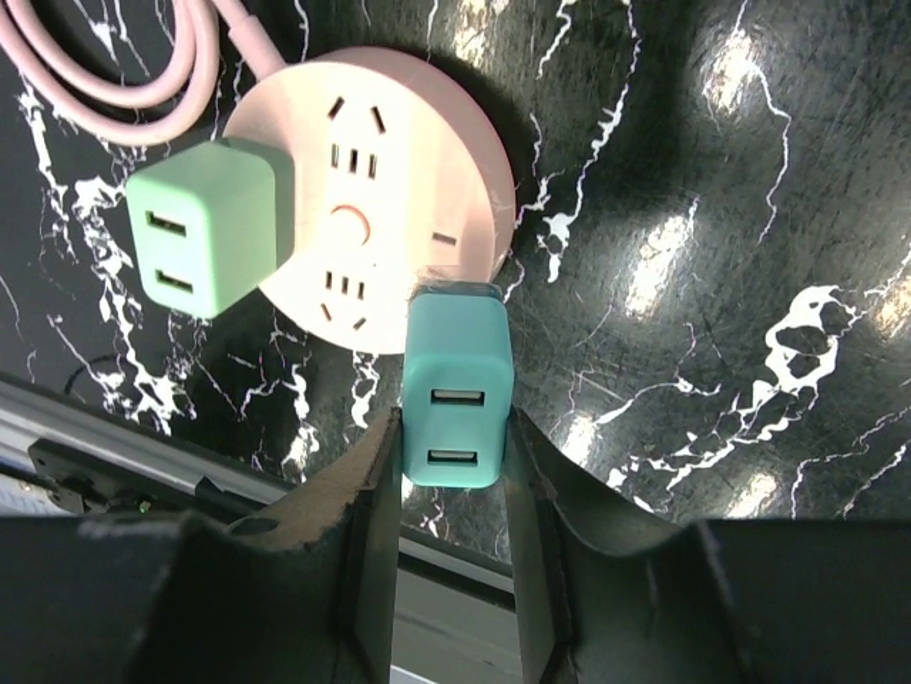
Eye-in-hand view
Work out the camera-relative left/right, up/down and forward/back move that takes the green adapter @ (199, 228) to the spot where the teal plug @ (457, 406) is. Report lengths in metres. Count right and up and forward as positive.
(0.068, -0.045, -0.016)
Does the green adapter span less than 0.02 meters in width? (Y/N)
N.
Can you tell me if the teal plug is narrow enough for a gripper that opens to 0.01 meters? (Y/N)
N.
